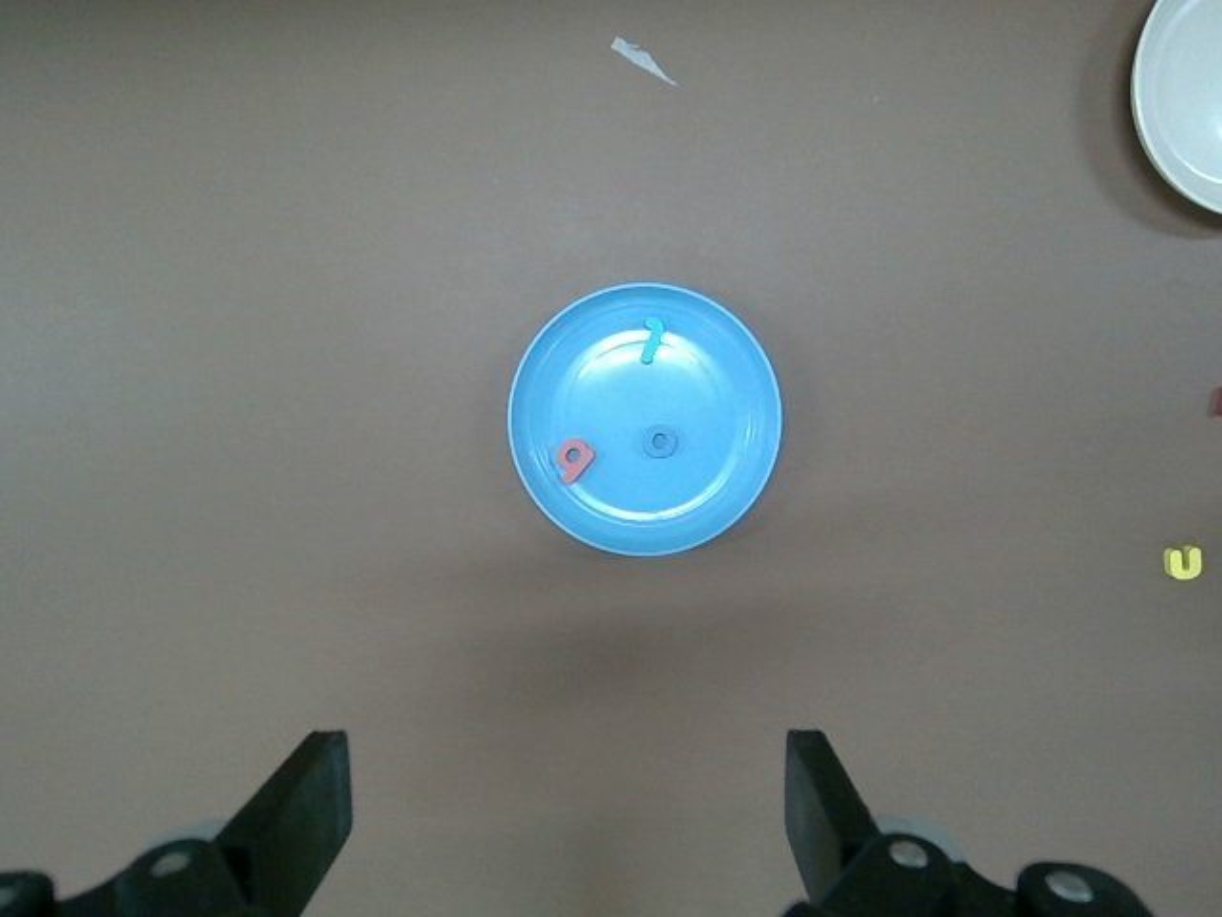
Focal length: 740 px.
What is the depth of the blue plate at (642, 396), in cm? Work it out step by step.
True span: about 19.8 cm
Opposite edges: (548, 516), (741, 323)
Span in the image = sqrt((741 - 548)^2 + (516 - 323)^2) = 273 px
Distance from the camera = focal length * true span / span in the image = 740 * 19.8 / 273 = 53.7 cm
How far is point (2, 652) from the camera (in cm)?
59.4
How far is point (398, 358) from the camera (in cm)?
55.8
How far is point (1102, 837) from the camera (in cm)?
59.1
